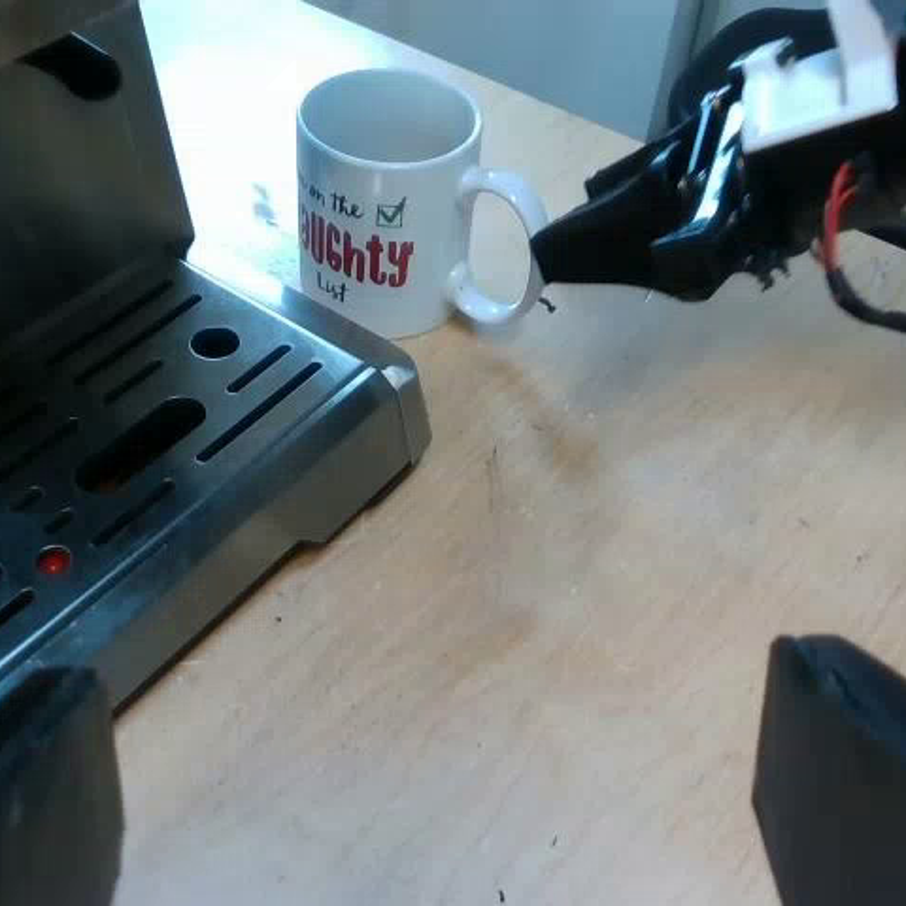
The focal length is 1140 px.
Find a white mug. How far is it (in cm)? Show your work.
Pixel: (387, 189)
Edge pixels: (419, 70), (419, 333)
Size in the image = 333 - 70 = 263 px
Real size ≈ 11.7 cm
Distance from the camera = focal length × real size / size in the image = 1140 × 11.7 / 263 = 50.7 cm
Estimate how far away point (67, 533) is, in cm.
37.5
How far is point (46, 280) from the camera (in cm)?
43.2
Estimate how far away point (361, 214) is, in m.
0.48
